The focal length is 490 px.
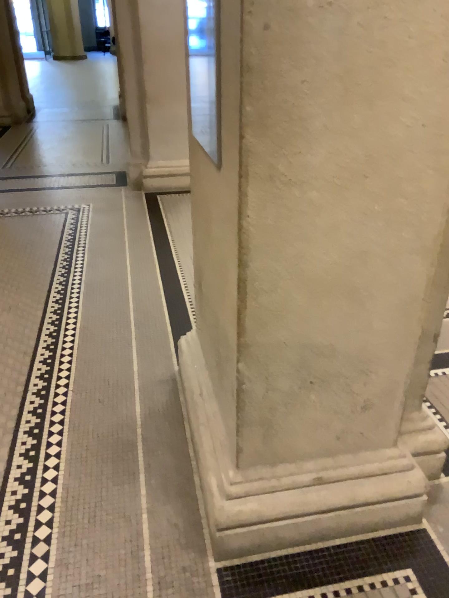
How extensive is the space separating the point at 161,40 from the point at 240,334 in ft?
13.4

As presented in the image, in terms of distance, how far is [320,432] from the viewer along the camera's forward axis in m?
1.54

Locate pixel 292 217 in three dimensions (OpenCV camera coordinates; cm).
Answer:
(16, -18, 117)

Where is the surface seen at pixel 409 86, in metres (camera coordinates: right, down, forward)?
(0.41, -0.45, 1.07)

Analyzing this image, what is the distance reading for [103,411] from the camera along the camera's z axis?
218 centimetres

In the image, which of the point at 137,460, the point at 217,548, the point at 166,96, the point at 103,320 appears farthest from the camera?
the point at 166,96

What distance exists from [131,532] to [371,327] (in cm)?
106

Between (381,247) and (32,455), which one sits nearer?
(381,247)

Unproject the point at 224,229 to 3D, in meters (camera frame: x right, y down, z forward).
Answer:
(0.00, -0.17, 1.29)

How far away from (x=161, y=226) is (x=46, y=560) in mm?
2927

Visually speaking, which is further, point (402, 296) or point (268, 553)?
point (268, 553)

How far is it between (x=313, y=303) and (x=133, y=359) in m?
1.43

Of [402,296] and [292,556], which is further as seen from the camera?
[292,556]

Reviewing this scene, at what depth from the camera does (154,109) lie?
487 centimetres

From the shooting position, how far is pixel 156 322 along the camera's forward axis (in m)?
2.83

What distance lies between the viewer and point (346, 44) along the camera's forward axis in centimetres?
101

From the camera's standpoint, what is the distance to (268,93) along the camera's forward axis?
1024 mm

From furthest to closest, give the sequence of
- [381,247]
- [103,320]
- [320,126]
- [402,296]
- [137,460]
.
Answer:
[103,320] > [137,460] > [402,296] > [381,247] > [320,126]

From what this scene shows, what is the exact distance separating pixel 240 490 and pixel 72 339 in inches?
59.3

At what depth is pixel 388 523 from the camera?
5.48ft

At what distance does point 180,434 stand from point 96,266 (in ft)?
5.92

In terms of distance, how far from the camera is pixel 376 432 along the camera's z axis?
1605 mm

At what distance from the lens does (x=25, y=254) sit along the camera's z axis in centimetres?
370
